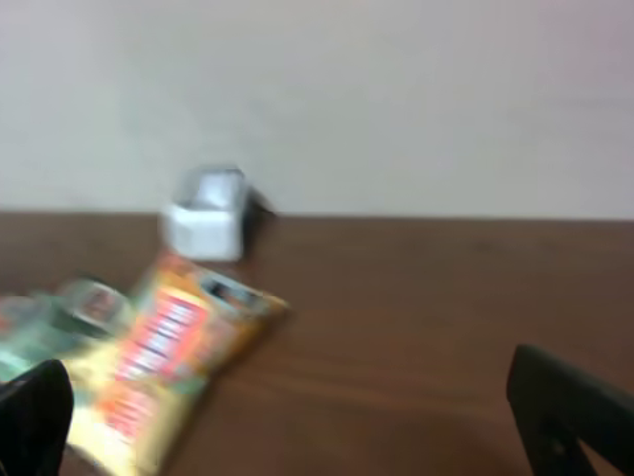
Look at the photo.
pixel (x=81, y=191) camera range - 27.2in
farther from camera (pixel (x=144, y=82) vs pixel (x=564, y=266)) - pixel (x=144, y=82)
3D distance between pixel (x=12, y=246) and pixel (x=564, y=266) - 28.9in
